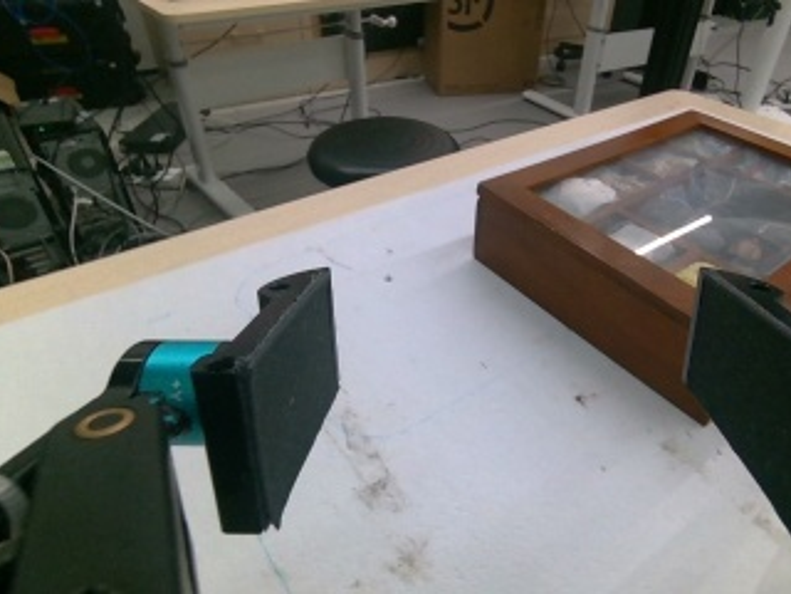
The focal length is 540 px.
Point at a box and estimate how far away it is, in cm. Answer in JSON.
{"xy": [480, 53], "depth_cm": 252.8}
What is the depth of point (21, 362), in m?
0.30
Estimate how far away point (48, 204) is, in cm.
123.5
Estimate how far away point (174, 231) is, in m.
1.56
